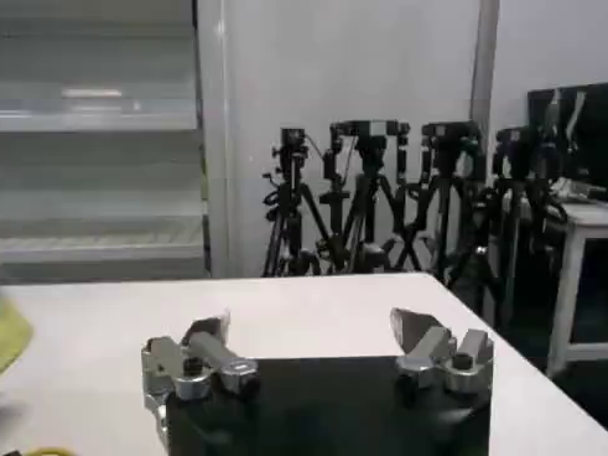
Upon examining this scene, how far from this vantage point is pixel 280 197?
1.307 metres

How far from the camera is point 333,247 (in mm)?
1363

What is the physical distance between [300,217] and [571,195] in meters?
1.220

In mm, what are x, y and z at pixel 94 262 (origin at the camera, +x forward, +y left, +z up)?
(1500, 770, -125)

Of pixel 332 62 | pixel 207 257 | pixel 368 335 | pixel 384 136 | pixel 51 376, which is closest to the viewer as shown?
pixel 51 376

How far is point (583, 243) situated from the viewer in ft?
4.379

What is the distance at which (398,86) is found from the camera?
174.8 centimetres

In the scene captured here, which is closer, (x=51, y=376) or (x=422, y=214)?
(x=51, y=376)

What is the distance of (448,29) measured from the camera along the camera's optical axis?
67.71 inches

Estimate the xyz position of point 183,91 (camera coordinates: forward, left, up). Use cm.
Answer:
(149.2, 43.5, 49.5)

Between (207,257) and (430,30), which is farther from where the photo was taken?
(430,30)

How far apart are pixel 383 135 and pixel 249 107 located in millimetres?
617

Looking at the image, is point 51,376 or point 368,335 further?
point 368,335

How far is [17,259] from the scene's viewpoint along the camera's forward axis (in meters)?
1.158

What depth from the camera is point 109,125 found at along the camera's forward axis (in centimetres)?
111.9

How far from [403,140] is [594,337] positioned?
1047mm

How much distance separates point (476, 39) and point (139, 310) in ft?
5.738

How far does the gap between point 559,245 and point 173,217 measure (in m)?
1.358

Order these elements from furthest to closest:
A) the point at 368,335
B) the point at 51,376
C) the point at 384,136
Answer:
the point at 384,136
the point at 368,335
the point at 51,376

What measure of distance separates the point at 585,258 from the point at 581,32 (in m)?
1.011

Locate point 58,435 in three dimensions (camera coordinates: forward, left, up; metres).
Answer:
(0.366, 0.223, -0.189)

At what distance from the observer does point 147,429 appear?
0.375 meters

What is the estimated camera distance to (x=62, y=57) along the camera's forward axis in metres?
1.437
